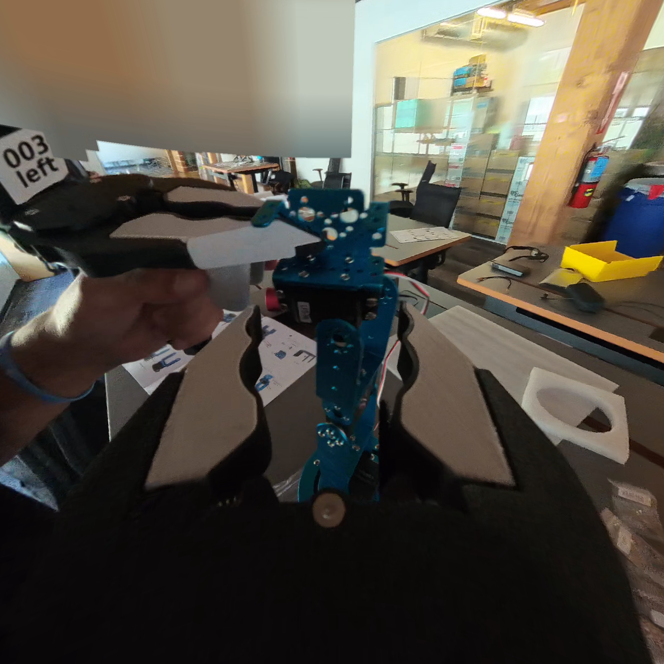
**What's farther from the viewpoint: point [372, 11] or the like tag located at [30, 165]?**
point [372, 11]

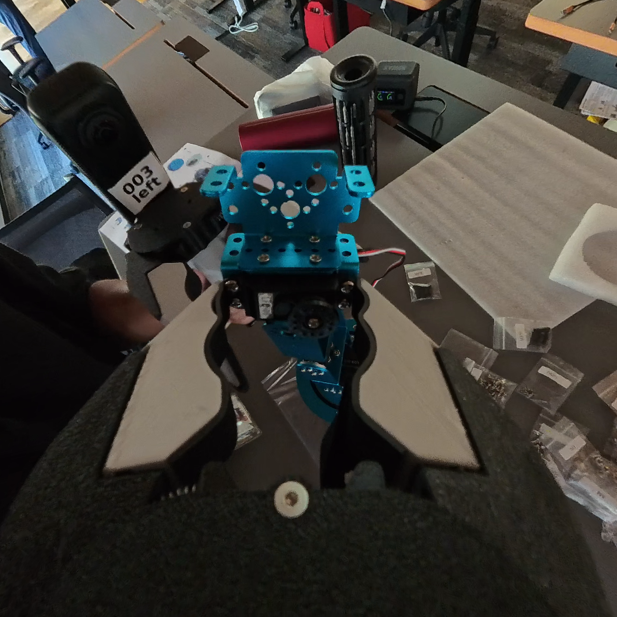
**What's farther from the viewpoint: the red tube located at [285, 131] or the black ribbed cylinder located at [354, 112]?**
the red tube

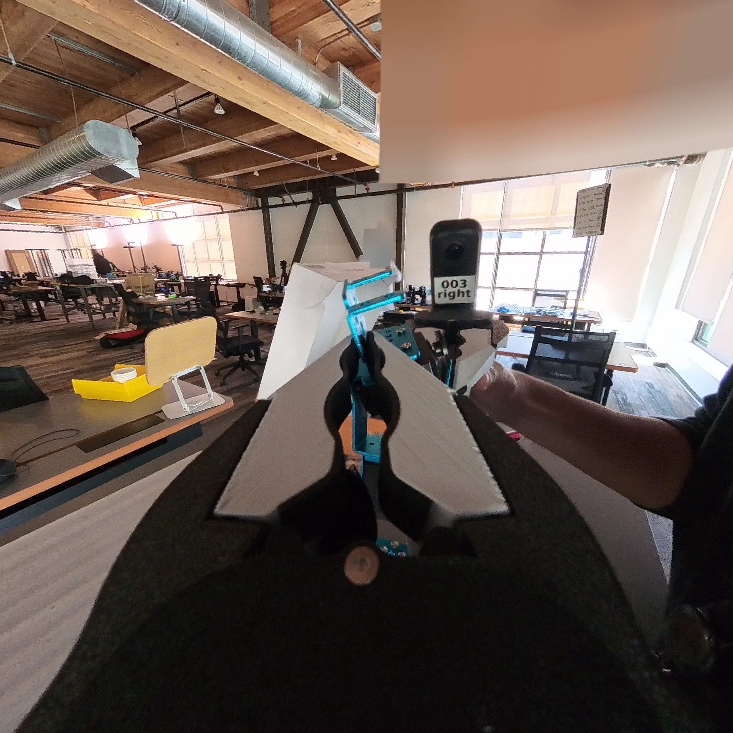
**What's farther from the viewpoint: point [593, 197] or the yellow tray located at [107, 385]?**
point [593, 197]

